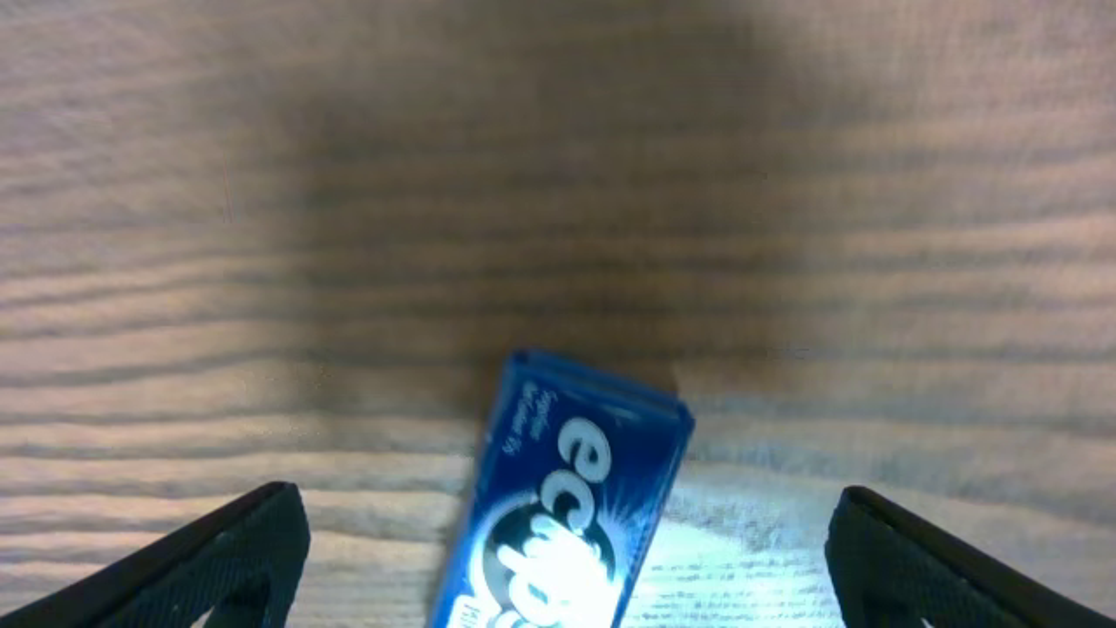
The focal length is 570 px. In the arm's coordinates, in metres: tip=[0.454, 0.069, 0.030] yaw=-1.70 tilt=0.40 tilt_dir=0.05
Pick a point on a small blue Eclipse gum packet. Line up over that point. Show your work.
Small blue Eclipse gum packet: at (586, 438)
Spot straight below the gripper: (563, 486)
Offset right in the picture: about 0.004 m
Offset up in the picture: about 0.009 m
Picture right, in the arm's axes = (cos(yaw), sin(yaw)) = (cos(-1.70), sin(-1.70)) = (-0.129, -0.992)
Picture up, in the arm's axes = (-sin(yaw), cos(yaw)) = (0.992, -0.129)
Move = offset right * picture right + offset up * picture up = 0.004 * (-0.129, -0.992) + 0.009 * (0.992, -0.129) = (0.008, -0.005) m
Goal = tip + move = (0.454, 0.069) + (0.008, -0.005) = (0.462, 0.064) m
Distance to move = sqrt(0.008^2 + (-0.005)^2) = 0.009 m
Lined up to begin with (within 0.02 m)? 0.009 < 0.02, so yes
